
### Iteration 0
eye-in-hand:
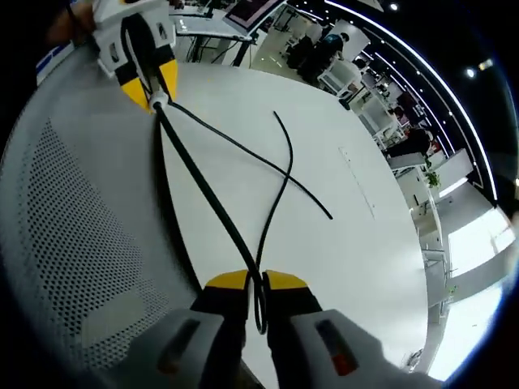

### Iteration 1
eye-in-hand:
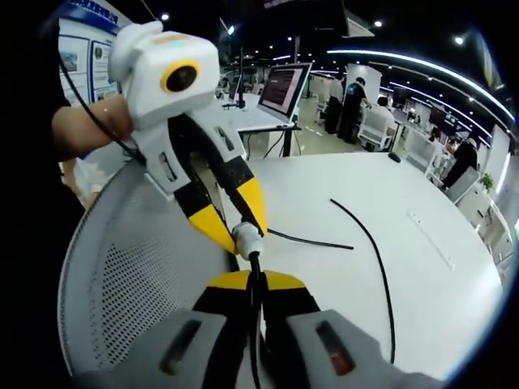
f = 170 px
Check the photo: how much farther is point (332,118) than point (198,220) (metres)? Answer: 3.143
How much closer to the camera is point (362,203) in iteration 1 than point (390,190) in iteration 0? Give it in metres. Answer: 0.241
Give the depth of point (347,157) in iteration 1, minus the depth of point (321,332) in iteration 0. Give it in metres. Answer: 0.695
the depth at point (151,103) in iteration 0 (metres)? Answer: 0.125
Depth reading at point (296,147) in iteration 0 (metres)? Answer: 0.451
